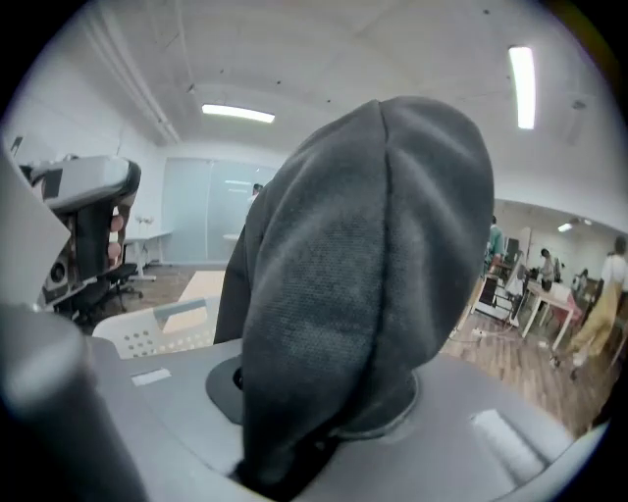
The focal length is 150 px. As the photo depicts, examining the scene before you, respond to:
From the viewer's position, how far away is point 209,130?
7.404ft

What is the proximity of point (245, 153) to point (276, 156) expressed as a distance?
0.701 metres

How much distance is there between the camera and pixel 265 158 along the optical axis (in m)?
2.980

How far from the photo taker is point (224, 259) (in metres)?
3.099

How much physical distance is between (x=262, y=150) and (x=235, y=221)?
5.727 feet

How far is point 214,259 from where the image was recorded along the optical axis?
9.821ft

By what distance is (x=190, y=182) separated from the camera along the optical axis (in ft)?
7.896

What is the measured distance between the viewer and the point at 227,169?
268.6cm

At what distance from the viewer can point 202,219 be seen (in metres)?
2.695

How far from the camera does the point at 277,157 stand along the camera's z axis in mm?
3086

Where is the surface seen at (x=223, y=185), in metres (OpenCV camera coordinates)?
(-1.960, -1.441, 2.742)

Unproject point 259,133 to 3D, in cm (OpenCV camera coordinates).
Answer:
(-125.2, -272.5, 274.5)

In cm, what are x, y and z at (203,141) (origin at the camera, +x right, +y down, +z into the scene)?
(-236.8, -237.9, 228.2)

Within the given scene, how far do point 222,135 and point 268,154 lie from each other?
113.2 centimetres

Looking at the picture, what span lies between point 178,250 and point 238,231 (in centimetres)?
144.8

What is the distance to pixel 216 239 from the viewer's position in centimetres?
292.7
